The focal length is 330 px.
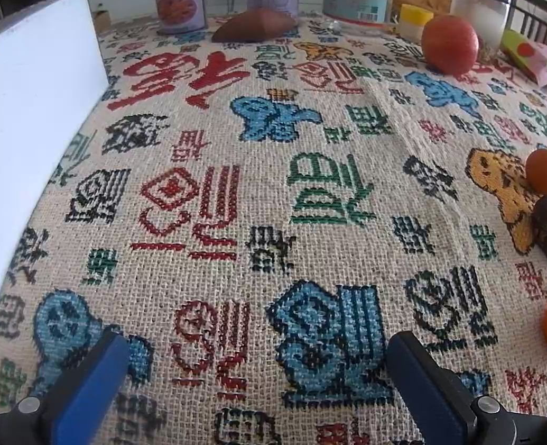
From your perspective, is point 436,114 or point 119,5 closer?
point 436,114

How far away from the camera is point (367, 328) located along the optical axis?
0.116 m

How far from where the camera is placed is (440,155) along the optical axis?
19.1 centimetres

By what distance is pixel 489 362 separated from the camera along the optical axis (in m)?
0.103

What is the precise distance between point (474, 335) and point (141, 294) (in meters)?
0.139

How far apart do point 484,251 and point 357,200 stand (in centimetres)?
7.3

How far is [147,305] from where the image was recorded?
120mm

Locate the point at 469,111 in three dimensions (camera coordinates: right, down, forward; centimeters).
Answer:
(17.0, -9.8, 23.5)

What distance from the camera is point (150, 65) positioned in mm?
277

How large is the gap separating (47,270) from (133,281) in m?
0.049

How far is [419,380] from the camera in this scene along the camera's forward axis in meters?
0.081

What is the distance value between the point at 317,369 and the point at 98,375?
0.241 feet

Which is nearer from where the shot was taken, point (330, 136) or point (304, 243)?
point (304, 243)

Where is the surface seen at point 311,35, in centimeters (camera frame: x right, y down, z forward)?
(4.7, -21.7, 33.3)

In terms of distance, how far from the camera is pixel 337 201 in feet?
0.523

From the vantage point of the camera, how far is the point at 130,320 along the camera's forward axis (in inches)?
4.53

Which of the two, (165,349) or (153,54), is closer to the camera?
(165,349)

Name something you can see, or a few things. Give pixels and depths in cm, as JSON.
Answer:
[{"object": "patterned worktop", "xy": [311, 191], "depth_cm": 16.3}]
